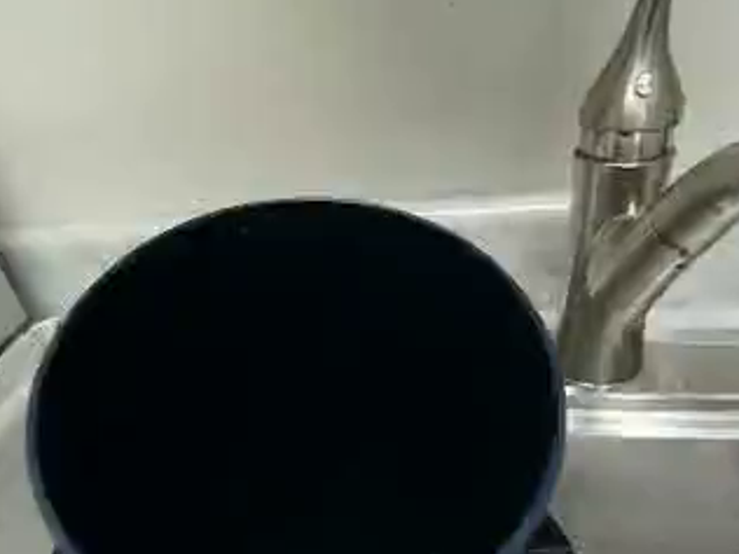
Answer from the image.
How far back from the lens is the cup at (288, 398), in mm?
Looks like 144 millimetres.
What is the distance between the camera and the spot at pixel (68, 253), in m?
Roughly 0.494 metres from the viewpoint.
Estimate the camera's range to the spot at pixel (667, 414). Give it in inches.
The camera is 14.0 inches from the spot at pixel (667, 414).
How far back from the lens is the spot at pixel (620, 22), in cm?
It's 38.8 centimetres away.
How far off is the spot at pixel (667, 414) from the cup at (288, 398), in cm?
Somewhere around 29.9 centimetres.
